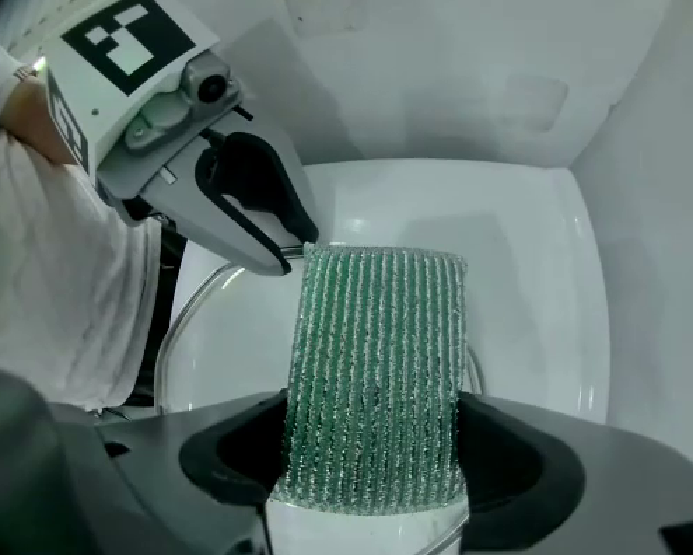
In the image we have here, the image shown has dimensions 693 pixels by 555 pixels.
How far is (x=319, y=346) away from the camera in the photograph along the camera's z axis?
98 millimetres

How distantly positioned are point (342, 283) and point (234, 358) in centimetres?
13.2

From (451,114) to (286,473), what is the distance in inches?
11.44

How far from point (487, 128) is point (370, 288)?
20.7 centimetres

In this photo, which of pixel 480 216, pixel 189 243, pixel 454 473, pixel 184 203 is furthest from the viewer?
pixel 189 243

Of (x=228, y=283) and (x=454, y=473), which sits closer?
(x=454, y=473)

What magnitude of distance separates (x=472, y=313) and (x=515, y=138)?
0.192 m

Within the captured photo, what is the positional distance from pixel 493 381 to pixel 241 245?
18.2 cm

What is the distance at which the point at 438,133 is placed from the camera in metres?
0.184

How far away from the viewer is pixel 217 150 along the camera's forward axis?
116 millimetres

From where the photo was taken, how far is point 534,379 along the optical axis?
10.3 cm

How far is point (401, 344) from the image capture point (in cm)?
9.2

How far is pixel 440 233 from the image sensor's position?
152mm

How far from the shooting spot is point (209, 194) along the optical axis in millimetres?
109

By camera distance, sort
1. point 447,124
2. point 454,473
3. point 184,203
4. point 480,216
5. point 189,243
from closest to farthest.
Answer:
point 454,473, point 184,203, point 480,216, point 447,124, point 189,243

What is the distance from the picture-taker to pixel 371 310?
100 millimetres

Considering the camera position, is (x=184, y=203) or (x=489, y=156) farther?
(x=489, y=156)

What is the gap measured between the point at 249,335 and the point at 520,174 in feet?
0.917

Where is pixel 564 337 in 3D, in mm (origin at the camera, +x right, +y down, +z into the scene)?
(155, 41, 102)

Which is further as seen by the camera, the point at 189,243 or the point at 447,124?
the point at 189,243

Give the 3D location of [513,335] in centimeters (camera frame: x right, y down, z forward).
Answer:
(11.4, 4.0, 11.6)

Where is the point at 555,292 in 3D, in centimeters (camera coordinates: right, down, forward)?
(15.3, 0.9, 11.2)

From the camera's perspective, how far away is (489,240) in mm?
139
